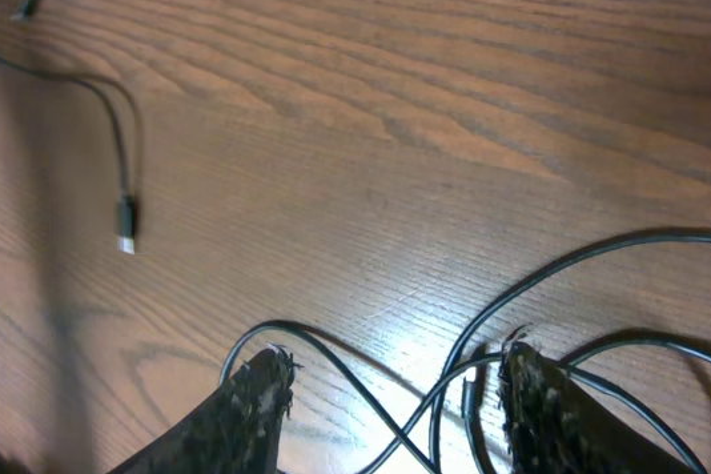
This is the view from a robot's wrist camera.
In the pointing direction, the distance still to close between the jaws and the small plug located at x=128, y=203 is 24.6 centimeters.
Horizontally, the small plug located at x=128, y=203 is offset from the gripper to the left.
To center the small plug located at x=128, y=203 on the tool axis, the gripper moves 20.6 centimeters to the left and 4.8 centimeters down.
